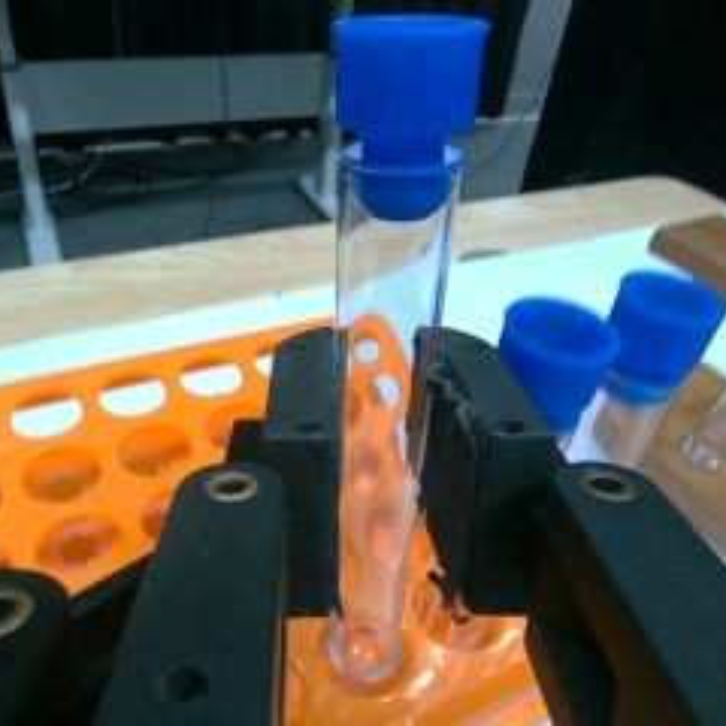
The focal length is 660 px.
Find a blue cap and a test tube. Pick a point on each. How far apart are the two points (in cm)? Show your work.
Blue cap: at (667, 313), depth ≈ 10.1 cm
Test tube: at (409, 55), depth ≈ 5.5 cm
Offset across the image ≈ 5.0 cm
Depth offset = 10.1 - 5.5 = 4.6 cm
Total distance = √(offset across the image² + depth offset²) = √(5.0² + 4.6²) = 6.8 cm
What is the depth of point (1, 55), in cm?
131.6
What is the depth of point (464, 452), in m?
0.077
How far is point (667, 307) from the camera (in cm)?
10.3
